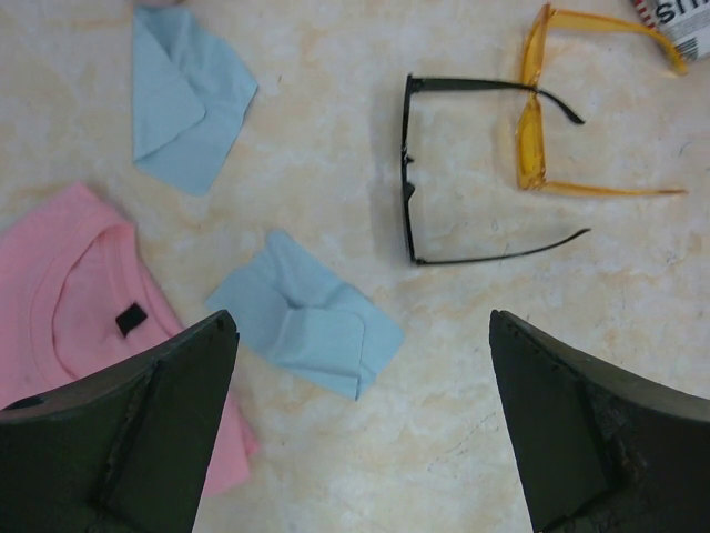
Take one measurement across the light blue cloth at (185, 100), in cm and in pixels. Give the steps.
True size ~ 9.4 cm
Edges: (133, 100), (250, 100)
Apparent size = 250 - 133 = 117 px
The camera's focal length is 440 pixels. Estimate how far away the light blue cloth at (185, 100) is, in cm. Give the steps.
Depth = focal length * true size / apparent size = 440 * 9.4 / 117 = 35.4 cm
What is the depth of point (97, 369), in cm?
30.5
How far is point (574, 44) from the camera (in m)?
0.380
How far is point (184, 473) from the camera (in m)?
0.107
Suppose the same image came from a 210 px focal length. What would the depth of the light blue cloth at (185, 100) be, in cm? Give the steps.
Depth = focal length * true size / apparent size = 210 * 9.4 / 117 = 16.9 cm
